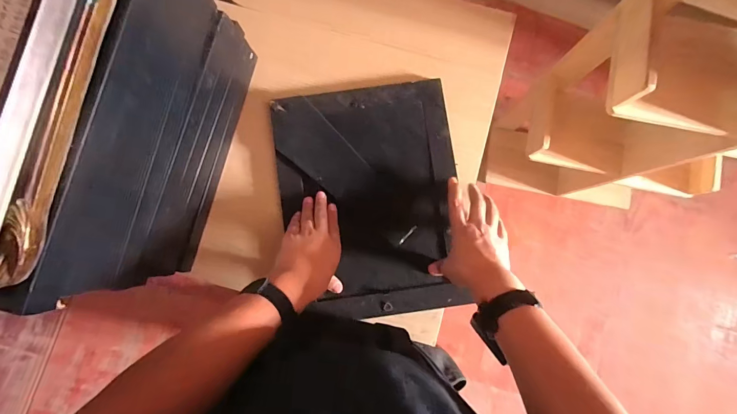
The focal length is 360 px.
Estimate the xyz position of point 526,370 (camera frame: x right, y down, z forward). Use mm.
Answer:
(161, 167, 363)

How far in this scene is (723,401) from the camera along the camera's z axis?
1.252m

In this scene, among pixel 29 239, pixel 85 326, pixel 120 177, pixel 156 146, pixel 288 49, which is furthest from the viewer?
pixel 85 326

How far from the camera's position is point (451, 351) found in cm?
126.5

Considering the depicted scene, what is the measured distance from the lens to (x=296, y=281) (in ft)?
1.398

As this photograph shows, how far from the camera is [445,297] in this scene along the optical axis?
1.813 ft

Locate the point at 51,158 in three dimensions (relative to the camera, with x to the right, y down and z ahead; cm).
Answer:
(-25.2, -3.8, 28.4)

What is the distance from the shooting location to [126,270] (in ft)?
1.350

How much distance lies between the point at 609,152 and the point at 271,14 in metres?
0.999

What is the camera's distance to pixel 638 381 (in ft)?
4.236

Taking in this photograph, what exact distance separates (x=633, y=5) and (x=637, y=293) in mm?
1099

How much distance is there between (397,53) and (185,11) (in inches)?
14.64

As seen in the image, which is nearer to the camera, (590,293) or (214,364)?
(214,364)

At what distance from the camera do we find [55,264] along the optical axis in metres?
0.307

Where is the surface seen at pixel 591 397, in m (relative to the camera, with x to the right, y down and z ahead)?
(0.195, 0.166, 0.311)

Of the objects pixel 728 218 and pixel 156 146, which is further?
pixel 728 218

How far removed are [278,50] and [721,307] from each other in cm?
173.0

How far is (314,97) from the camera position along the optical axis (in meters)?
0.586

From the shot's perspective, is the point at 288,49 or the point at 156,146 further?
the point at 288,49

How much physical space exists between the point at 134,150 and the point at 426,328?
17.92 inches

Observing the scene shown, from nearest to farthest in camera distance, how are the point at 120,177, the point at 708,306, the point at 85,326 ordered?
the point at 120,177, the point at 708,306, the point at 85,326

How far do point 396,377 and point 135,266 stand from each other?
1.111ft

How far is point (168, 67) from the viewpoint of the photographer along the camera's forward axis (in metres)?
0.385
